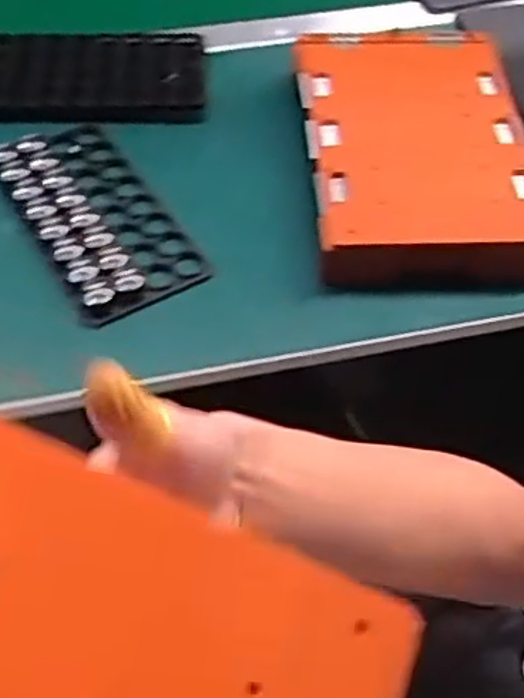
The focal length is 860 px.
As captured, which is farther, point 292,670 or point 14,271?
point 14,271

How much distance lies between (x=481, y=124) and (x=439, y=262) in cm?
13.1

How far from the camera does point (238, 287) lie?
0.606 meters

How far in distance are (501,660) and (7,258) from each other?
1.439ft

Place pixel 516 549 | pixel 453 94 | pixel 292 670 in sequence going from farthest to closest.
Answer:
pixel 453 94
pixel 516 549
pixel 292 670

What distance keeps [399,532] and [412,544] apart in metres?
0.013

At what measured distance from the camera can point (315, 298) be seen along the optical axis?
1.966 ft

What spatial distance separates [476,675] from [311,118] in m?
0.416

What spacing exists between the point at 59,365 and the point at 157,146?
23.3 centimetres

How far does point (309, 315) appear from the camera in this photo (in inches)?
23.74

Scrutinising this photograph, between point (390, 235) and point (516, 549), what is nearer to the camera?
point (516, 549)

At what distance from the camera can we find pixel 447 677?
56.0cm

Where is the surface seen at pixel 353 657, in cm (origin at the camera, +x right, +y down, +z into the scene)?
(2.7, 9.0, 25.2)

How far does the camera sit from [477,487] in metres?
0.477

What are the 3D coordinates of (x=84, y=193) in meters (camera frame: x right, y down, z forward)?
(-0.133, -0.117, 0.638)

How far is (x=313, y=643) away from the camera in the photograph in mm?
251

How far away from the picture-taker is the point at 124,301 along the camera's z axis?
581 mm

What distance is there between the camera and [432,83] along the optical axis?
671 millimetres

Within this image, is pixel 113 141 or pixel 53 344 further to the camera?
pixel 113 141

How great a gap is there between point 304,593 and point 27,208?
1.469 ft

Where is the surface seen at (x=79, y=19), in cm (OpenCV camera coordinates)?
(-27.9, -50.2, 129.8)

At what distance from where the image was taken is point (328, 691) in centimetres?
24.7

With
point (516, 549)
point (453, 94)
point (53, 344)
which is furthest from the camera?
point (453, 94)
